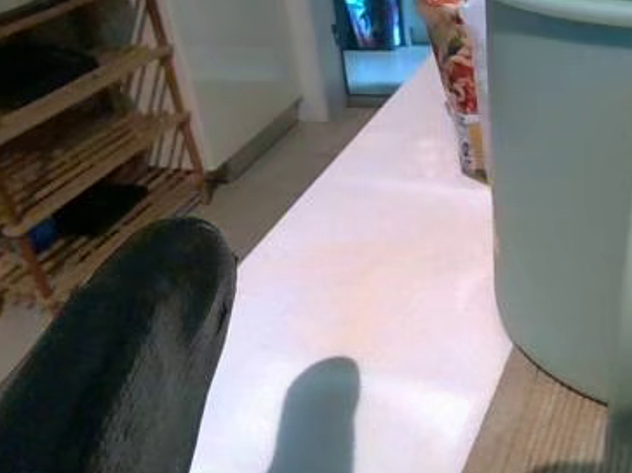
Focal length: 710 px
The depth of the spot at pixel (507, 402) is 13.9 centimetres.
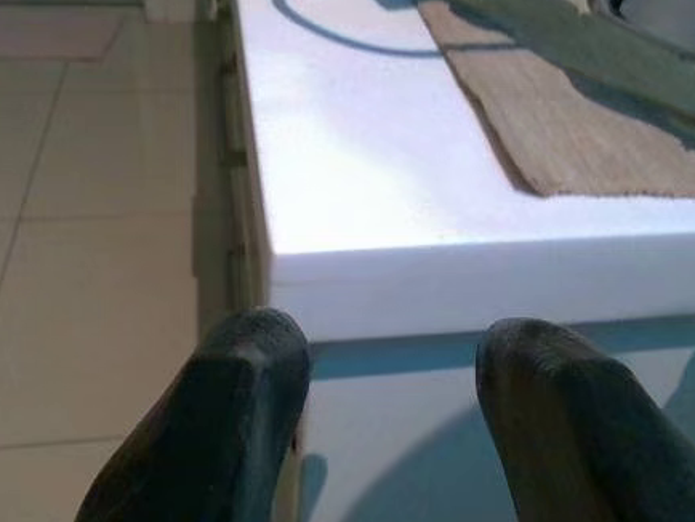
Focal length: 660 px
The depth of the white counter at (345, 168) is 20.3 centimetres.
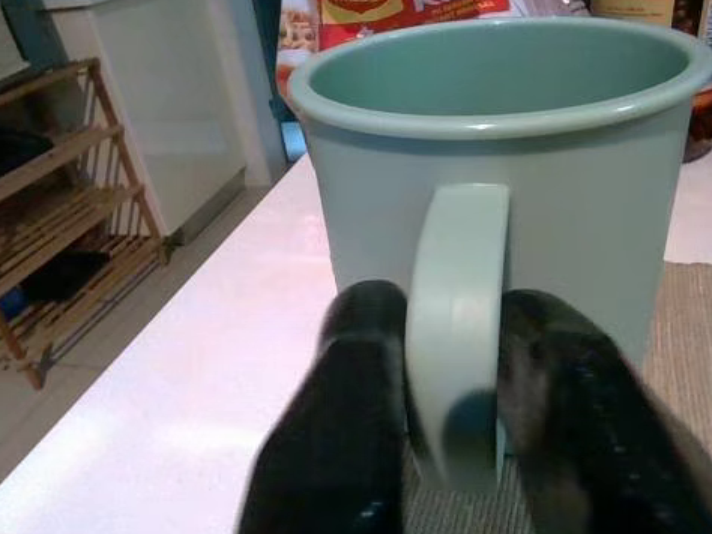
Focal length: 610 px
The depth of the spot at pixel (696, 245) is 19.0 centimetres.
